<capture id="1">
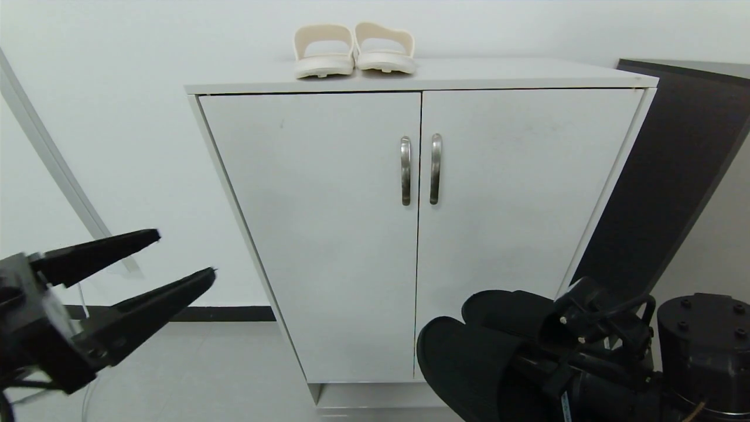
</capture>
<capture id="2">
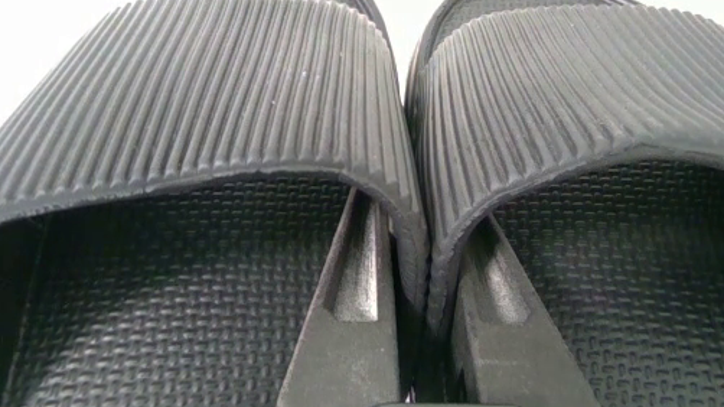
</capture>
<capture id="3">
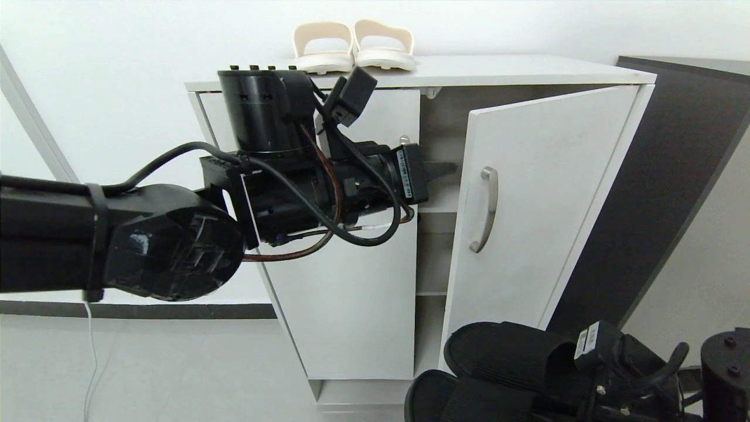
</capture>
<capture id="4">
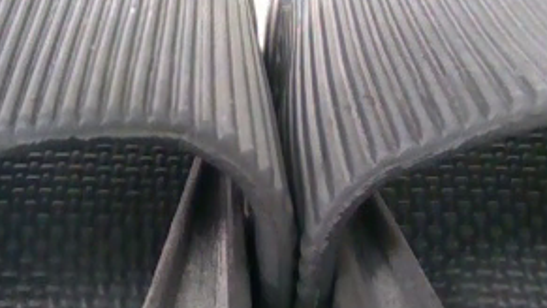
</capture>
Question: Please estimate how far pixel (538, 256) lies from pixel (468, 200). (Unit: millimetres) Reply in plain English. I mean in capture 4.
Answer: Roughly 17 millimetres.

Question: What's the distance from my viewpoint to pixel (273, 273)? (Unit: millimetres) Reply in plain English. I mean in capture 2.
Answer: 105 millimetres, roughly.

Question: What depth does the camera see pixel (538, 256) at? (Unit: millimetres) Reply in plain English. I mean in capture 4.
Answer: Pixel (538, 256) sits about 123 millimetres away.

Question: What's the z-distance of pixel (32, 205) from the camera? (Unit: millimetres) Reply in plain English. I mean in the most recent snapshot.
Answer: Approximately 116 millimetres.

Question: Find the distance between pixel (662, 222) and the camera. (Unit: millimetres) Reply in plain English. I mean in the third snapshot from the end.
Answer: That's 116 millimetres.

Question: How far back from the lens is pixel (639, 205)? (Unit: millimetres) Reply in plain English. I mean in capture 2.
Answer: Maybe 116 millimetres.

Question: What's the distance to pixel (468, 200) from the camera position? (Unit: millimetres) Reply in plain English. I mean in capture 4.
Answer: I'd estimate 125 millimetres.

